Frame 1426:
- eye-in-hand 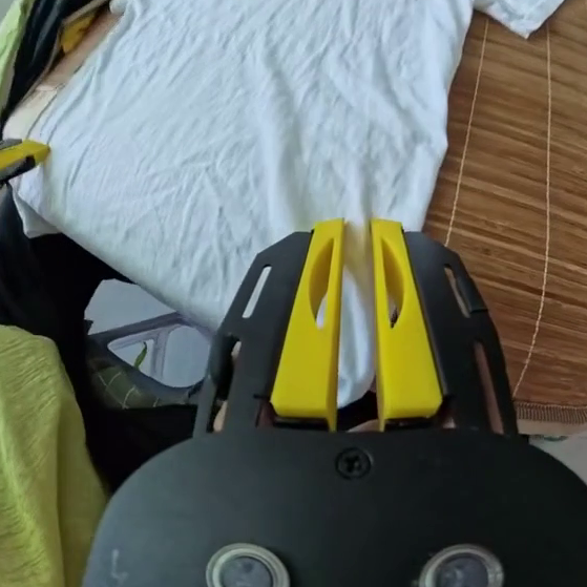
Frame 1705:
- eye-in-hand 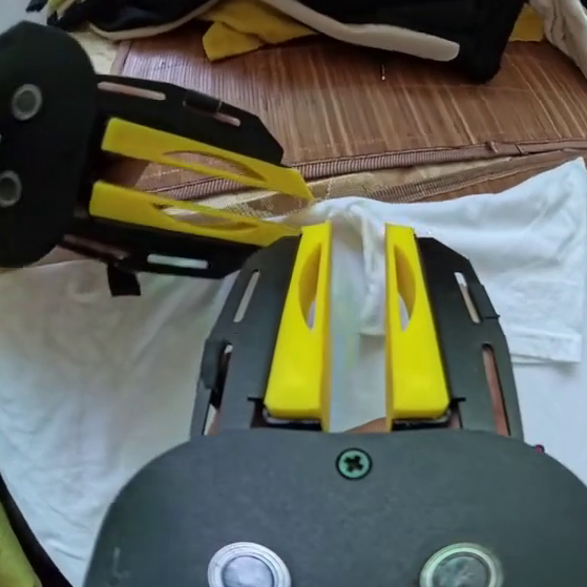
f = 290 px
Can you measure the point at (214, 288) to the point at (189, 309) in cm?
Approximately 2.2 cm
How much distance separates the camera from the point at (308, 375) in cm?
Approximately 7.1 cm
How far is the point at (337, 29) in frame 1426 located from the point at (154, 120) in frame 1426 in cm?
Approximately 20.7 cm
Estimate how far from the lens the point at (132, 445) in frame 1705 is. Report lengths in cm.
Approximately 17.8 cm
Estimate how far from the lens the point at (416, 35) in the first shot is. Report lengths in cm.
Approximately 18.5 cm
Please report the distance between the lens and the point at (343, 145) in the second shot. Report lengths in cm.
Approximately 20.6 cm
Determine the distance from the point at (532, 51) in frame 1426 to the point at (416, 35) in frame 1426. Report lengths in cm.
Approximately 12.2 cm
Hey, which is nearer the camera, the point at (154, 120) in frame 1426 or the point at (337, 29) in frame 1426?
The point at (337, 29) in frame 1426
